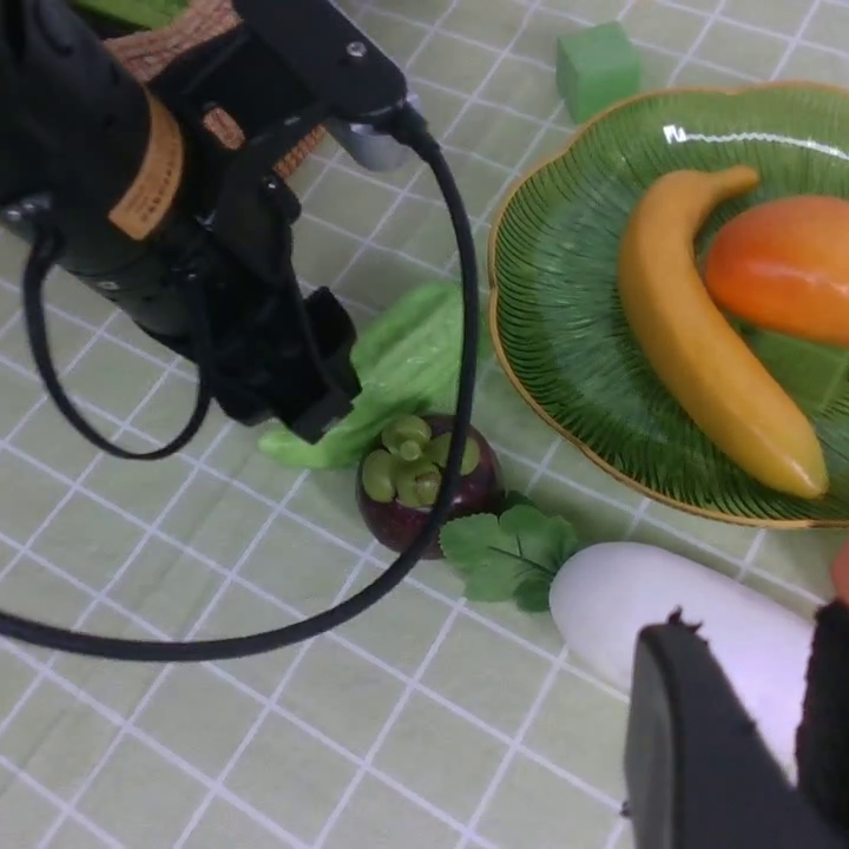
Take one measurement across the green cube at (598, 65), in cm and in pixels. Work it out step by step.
Physical size ≈ 4.5 cm
Edge pixels: (557, 86), (634, 48)
Size in the image = sqrt((634 - 557)^2 + (86 - 48)^2) = 86 px
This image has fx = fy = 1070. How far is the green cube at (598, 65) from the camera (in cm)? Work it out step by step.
Depth = focal length * physical size / size in the image = 1070 * 4.5 / 86 = 56.0 cm
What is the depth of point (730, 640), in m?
0.400
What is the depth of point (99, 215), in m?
0.292
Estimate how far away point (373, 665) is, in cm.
46.0
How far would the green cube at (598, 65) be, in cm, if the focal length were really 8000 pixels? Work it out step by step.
Depth = focal length * physical size / size in the image = 8000 * 4.5 / 86 = 418.6 cm
